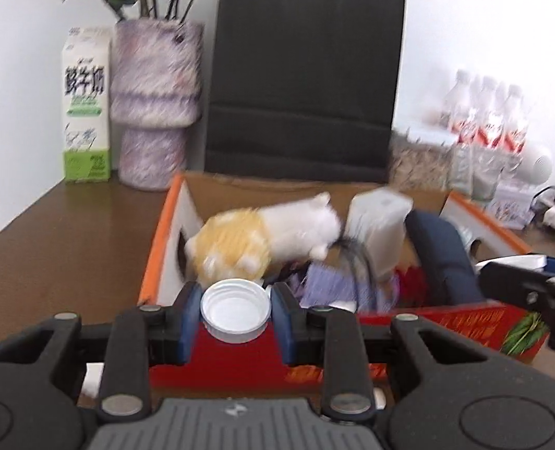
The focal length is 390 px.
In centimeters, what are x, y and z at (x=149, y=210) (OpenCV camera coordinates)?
(-16.2, -1.7, 47.9)

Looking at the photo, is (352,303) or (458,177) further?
(458,177)

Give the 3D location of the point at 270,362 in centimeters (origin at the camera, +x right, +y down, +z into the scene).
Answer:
(-0.3, 8.5, 23.0)

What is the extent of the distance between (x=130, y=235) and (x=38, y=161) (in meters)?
0.37

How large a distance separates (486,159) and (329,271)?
0.48 m

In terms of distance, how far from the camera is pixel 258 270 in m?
0.27

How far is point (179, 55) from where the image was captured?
0.46 m

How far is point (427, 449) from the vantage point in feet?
0.16

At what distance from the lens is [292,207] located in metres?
0.34

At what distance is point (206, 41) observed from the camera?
0.54 metres

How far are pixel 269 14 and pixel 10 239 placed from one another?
0.42 meters

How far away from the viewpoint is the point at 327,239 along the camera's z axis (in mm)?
332

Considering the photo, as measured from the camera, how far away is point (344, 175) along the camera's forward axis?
0.54 meters

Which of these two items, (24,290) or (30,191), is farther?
(30,191)

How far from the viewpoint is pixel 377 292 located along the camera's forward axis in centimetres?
32.2

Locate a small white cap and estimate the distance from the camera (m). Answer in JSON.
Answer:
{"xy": [234, 310], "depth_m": 0.136}

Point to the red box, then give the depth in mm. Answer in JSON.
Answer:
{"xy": [240, 355], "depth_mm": 224}

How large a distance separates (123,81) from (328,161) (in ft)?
0.99

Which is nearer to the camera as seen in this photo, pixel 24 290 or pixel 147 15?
pixel 24 290
